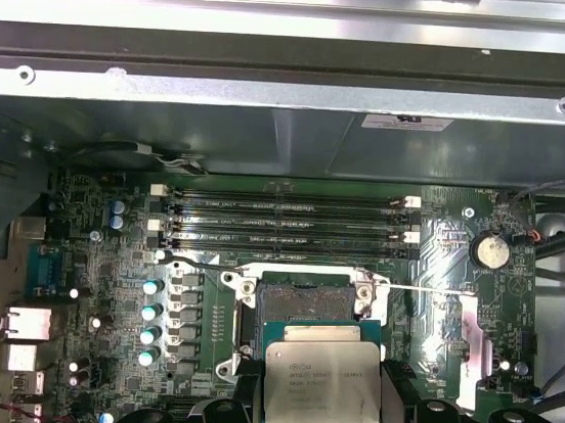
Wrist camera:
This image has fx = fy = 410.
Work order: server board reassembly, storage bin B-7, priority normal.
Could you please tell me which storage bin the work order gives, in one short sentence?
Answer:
The work order gives storage bin B-7.
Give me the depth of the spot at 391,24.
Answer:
Its depth is about 287 millimetres.
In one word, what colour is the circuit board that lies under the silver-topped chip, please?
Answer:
Green
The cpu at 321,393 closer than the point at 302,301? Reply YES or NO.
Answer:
YES
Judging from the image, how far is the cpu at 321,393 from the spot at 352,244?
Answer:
Approximately 114 millimetres.
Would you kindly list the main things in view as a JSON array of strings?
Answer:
["motherboard", "CPU", "CPU socket", "memory slots", "coin cell battery", "capacitors", "cables", "metal chassis"]
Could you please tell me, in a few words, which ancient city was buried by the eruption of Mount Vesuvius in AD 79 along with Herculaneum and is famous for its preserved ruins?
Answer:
The Roman city of Pompeii
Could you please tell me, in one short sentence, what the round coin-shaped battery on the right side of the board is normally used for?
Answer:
It normally keeps the clock and basic settings powered when the computer is off.
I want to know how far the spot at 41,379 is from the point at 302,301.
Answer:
Just about 155 millimetres.
